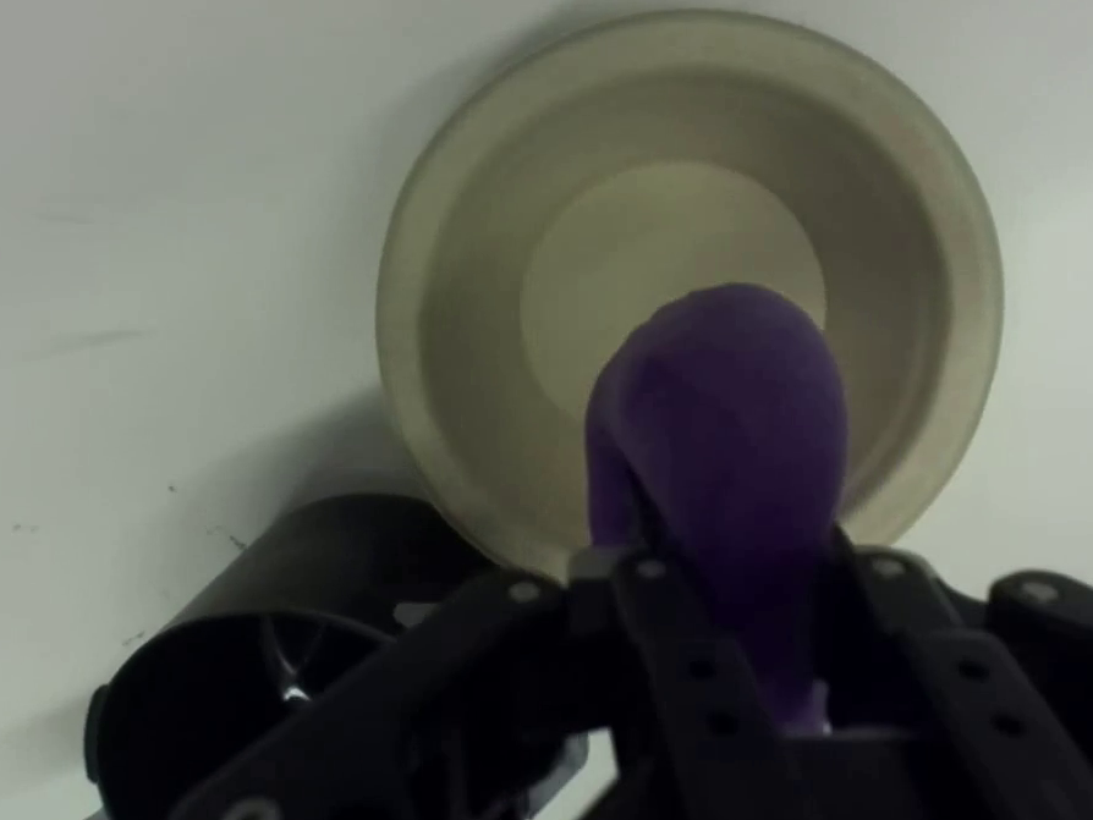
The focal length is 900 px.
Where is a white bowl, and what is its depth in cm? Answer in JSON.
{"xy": [699, 150], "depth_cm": 24.2}
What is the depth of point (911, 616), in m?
0.114
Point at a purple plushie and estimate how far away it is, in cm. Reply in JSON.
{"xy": [715, 431], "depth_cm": 14.5}
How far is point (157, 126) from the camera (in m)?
0.252
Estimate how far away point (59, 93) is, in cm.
25.1
